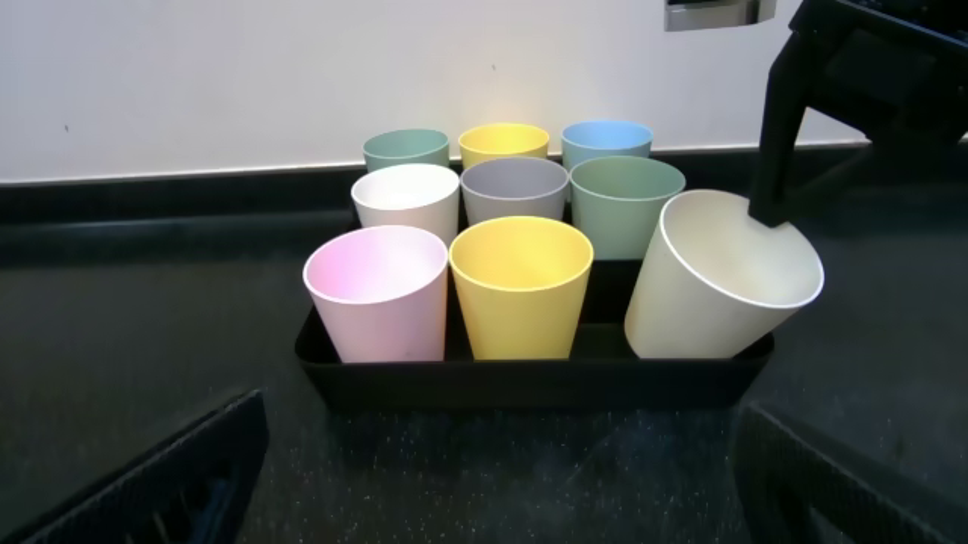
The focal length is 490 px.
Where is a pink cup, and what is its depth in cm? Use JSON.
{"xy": [374, 272], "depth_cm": 29.0}
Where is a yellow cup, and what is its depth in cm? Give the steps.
Location: (519, 256)
Opposite edges: (521, 216), (521, 357)
Apparent size = 357 - 216 = 141 px
Actual size ≈ 8.0 cm
Distance = focal length × actual size / apparent size = 490 × 8.0 / 141 = 27.8 cm
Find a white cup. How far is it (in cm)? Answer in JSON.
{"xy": [731, 274], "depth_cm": 25.8}
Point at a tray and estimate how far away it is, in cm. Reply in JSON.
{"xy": [602, 378], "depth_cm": 26.8}
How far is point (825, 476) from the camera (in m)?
0.072
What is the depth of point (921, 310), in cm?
33.4
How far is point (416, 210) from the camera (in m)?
0.324
